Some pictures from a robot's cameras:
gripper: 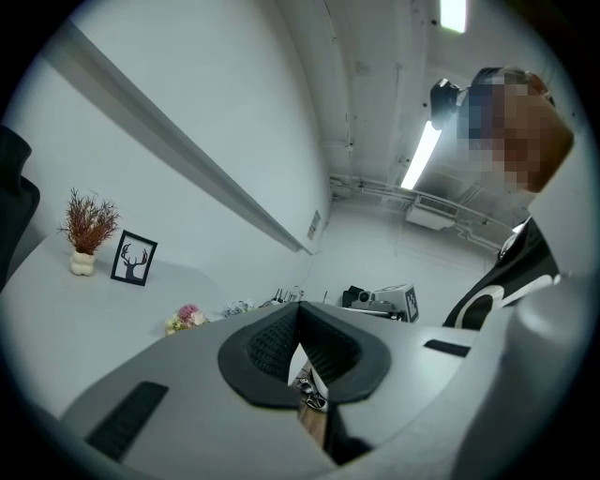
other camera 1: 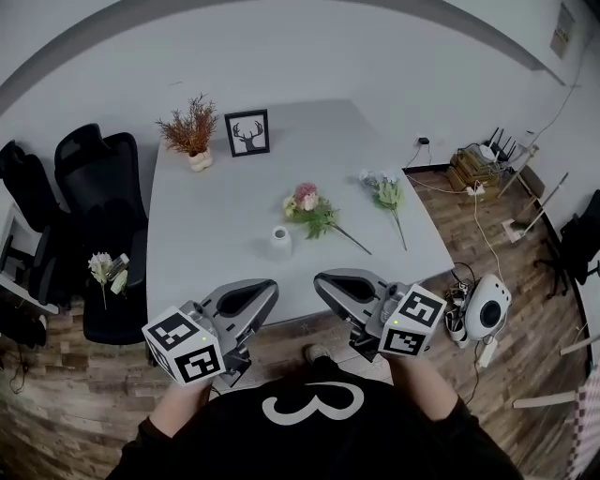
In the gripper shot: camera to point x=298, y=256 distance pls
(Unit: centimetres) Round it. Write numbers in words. two hundred seventy-nine centimetres
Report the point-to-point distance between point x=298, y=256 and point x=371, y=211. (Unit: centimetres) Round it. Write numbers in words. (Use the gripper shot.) two hundred eight centimetres
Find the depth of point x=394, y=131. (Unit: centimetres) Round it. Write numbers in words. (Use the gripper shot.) one hundred fifty-one centimetres
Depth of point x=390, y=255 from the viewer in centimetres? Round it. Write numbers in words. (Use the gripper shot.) two hundred seventy centimetres
